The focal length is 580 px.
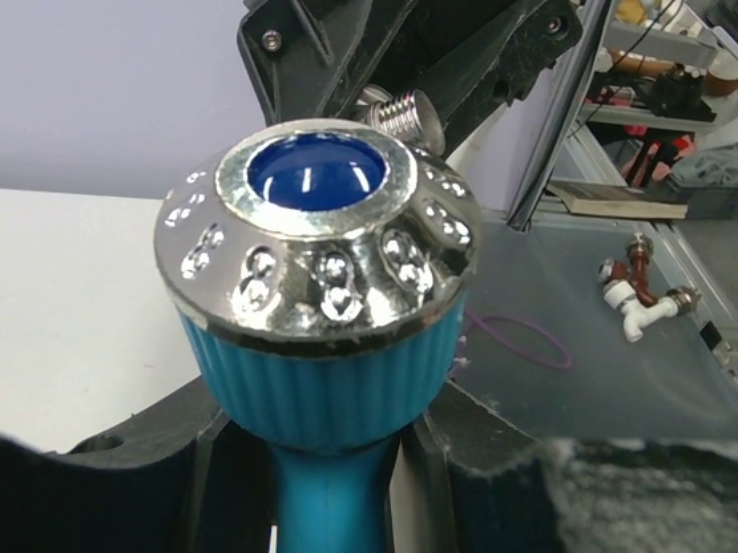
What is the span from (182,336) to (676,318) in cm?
67.0

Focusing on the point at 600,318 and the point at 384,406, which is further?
the point at 600,318

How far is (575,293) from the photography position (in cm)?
82.9

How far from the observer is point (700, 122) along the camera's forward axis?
1.346 meters

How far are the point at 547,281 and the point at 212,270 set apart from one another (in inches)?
32.18

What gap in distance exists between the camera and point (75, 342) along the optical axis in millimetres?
636

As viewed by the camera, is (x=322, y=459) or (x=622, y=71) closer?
(x=322, y=459)

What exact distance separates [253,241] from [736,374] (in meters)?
0.850

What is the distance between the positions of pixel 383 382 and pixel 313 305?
0.049 feet

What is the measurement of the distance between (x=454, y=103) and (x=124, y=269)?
63.4 centimetres

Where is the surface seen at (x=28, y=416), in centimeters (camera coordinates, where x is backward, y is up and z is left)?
(-56.4, -14.0, 33.9)

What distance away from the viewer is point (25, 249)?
724 mm

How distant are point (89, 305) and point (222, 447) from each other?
678 millimetres

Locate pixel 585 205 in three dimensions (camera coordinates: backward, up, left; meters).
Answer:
(-0.970, 0.119, -0.362)

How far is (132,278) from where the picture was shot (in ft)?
2.353

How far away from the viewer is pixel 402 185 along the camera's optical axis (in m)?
0.072

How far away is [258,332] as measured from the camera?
0.066m

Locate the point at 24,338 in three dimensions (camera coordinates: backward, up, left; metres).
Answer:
(-0.629, -0.069, 0.383)

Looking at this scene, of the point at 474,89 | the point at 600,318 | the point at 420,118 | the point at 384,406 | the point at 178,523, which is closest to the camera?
the point at 178,523

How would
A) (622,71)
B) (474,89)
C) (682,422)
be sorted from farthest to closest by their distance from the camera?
(622,71) > (682,422) > (474,89)

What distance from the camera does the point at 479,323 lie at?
755 mm

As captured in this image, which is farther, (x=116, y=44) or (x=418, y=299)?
(x=116, y=44)

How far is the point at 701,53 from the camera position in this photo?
768 millimetres
